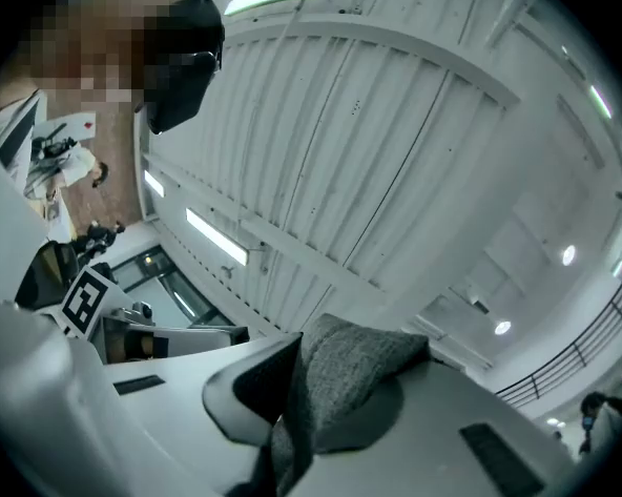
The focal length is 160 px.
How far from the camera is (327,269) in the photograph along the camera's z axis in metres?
1.515

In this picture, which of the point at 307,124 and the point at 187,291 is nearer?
the point at 307,124

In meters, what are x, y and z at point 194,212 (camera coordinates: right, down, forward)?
(-1.473, -0.463, 1.747)

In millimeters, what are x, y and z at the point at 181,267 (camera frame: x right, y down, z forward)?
(-3028, 423, 3104)

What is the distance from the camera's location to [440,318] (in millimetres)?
3753

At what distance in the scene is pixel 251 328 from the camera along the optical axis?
105.17 inches

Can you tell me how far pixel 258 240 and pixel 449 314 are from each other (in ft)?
17.682

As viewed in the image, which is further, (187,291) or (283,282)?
(187,291)

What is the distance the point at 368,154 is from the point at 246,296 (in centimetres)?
285.5

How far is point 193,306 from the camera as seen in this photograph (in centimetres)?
287.7

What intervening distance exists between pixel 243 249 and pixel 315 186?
95.4 centimetres

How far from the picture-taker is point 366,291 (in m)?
1.454

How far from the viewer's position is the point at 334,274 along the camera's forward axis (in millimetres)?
1496

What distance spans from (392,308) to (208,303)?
11.515 feet

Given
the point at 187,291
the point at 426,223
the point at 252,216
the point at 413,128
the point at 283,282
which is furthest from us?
the point at 187,291

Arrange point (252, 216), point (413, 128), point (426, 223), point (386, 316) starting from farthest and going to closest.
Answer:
point (252, 216), point (386, 316), point (426, 223), point (413, 128)

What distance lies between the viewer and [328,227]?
1.473m

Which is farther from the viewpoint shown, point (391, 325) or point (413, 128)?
point (391, 325)

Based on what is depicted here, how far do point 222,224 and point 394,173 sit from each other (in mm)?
2245

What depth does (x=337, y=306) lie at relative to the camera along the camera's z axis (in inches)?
73.14

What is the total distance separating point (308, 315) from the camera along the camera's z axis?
2192 mm

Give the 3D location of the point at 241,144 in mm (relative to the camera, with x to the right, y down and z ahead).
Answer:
(-753, -1133, 1480)

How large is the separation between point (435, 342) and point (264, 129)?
21.336ft
